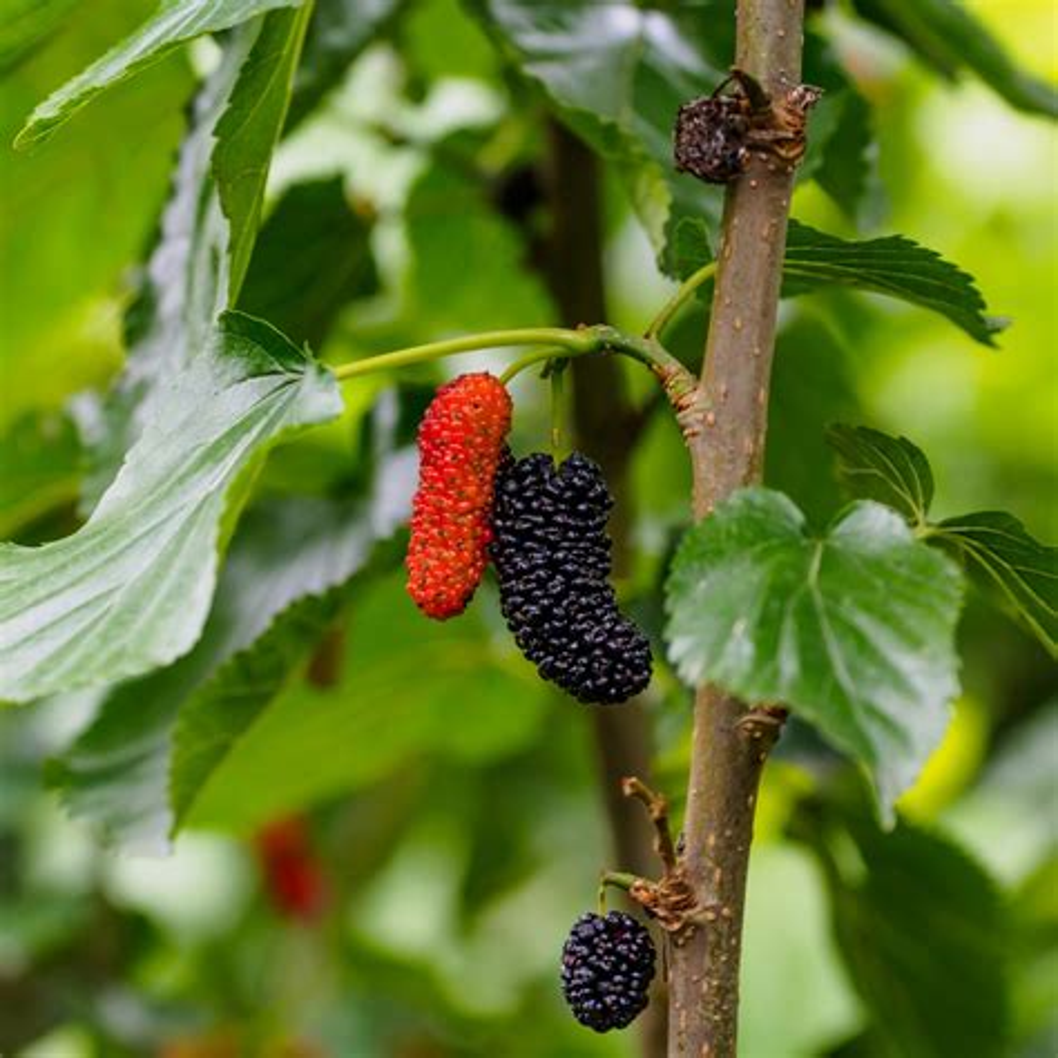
What's the biggest dimension of the unripe red mulberry at (x=456, y=492)? Measure in centimeters. -> Around 3.0 cm long.
Along whichever side is longest, how long is the cluster of berries at (x=521, y=543)? Measure in centimeters. -> My estimate is 4.2 cm.
what length is the black mulberry at (x=563, y=579)
Measure in centimeters. -> Around 3.1 cm long.
I need the width of the cluster of berries at (x=521, y=543). Measure in centimeters. -> Around 2.6 cm, I'd say.
From this vantage point, how far off is the sunlit leaf at (x=822, y=626)? Measure in centimeters. -> It's roughly 31.0 cm from the lens.
Range to the cluster of berries at (x=521, y=543)? Measure in centimeters. -> Roughly 34.4 cm from the viewpoint.
